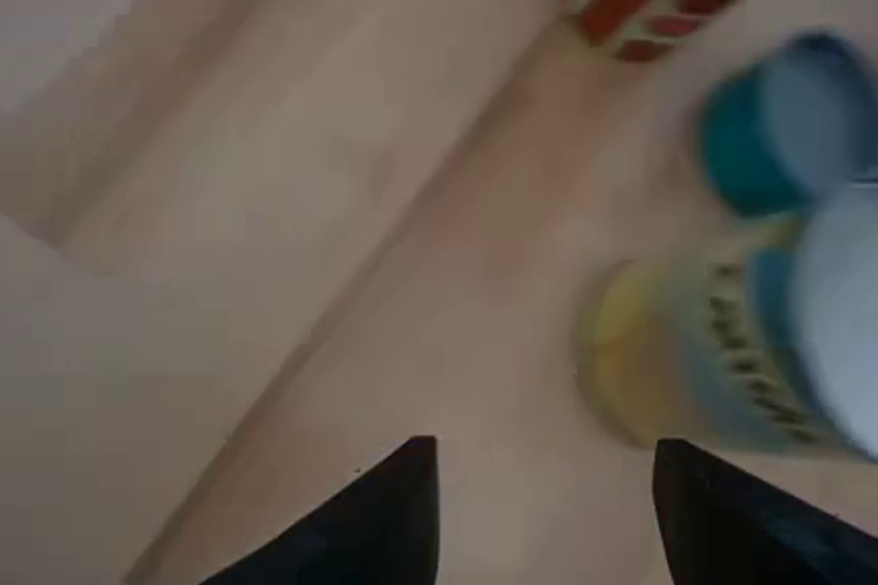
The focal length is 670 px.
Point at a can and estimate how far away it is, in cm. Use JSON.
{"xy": [803, 340], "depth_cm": 13.9}
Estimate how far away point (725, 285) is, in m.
0.162
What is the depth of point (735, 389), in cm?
16.1
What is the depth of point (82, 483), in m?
0.171
